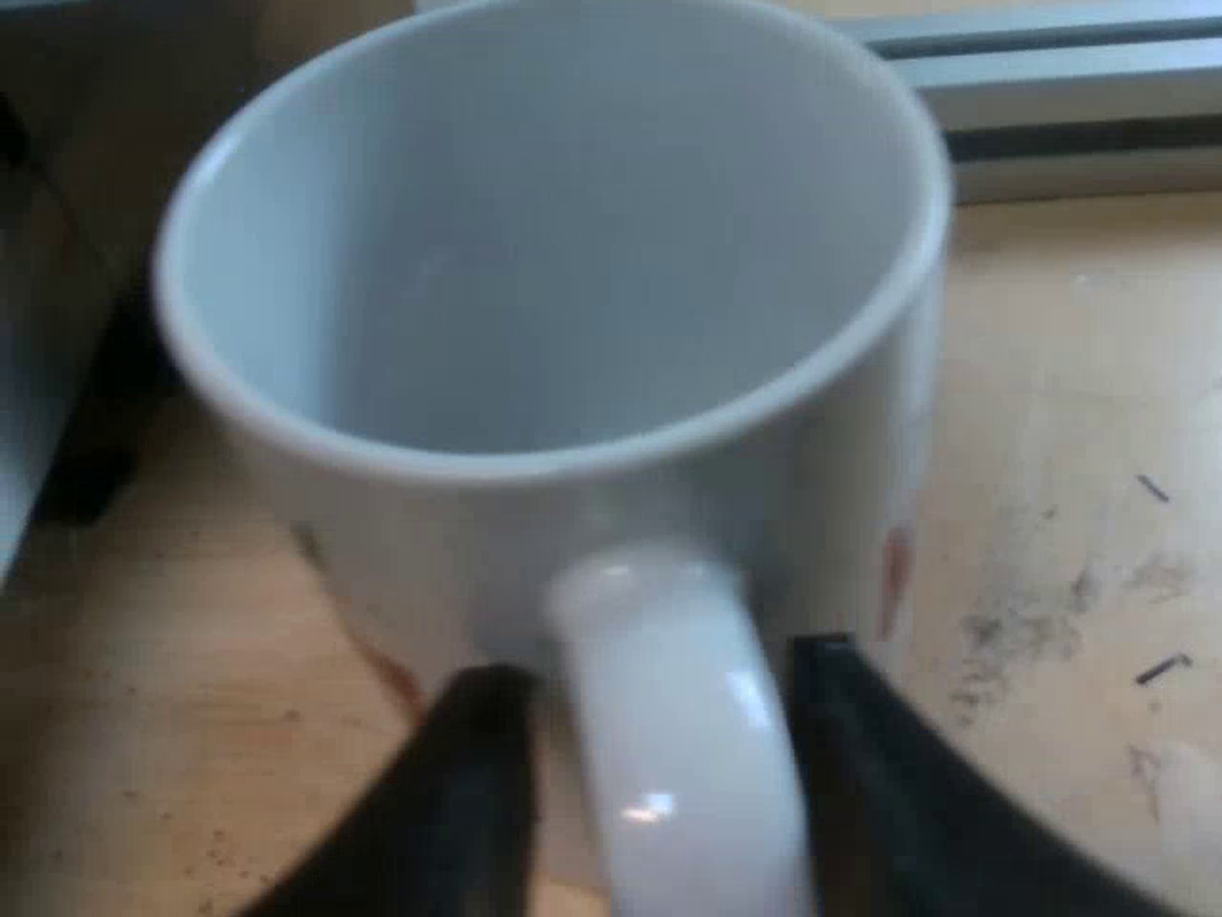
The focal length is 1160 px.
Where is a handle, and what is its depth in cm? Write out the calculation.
Location: (673, 736)
Edge pixels: (581, 761), (785, 716)
Span in the image = sqrt((785 - 581)**2 + (761 - 716)**2) = 209 px
Actual span ~ 1.7 cm
Depth = focal length * actual span / span in the image = 1160 * 1.7 / 209 = 9.4 cm
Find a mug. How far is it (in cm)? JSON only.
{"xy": [554, 287], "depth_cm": 17.2}
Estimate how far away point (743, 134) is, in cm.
15.0
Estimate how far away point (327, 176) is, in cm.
14.3
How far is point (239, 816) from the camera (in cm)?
18.4
